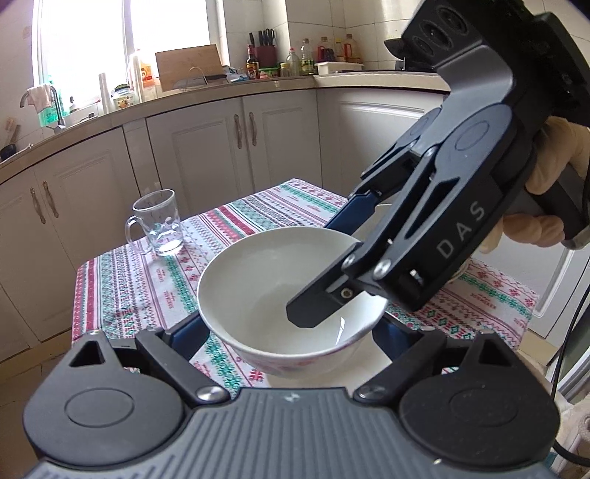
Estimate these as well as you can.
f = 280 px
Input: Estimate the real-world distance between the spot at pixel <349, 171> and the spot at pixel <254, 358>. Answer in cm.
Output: About 115.6 cm apart.
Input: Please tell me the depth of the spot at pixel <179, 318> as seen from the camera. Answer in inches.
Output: The depth is 12.8 in.
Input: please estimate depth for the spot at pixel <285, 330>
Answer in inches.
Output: About 7.0 in from the camera.
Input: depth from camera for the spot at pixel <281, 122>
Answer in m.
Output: That's 1.087 m.
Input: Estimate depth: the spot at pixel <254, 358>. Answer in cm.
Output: Roughly 11.6 cm from the viewpoint.
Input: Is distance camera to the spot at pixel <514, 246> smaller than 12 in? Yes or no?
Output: no
